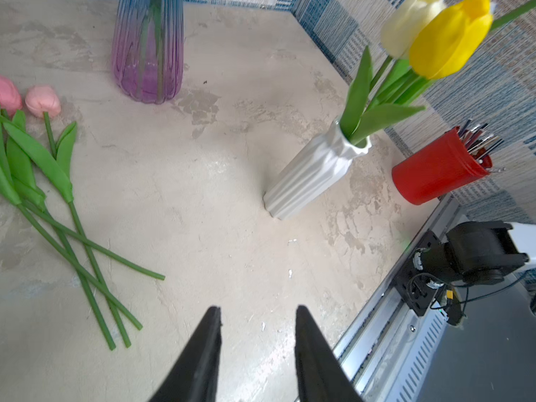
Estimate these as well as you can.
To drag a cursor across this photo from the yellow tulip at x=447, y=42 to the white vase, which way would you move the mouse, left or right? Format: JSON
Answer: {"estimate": "left"}
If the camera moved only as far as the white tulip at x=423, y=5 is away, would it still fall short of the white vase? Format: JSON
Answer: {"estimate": "yes"}
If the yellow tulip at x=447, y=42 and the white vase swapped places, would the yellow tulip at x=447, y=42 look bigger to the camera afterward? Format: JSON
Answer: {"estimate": "no"}
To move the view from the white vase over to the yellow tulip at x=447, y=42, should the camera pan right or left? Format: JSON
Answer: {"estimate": "right"}
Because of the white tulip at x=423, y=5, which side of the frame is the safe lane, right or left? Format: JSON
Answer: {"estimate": "left"}
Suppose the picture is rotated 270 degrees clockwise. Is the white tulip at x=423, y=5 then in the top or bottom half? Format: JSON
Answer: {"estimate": "top"}
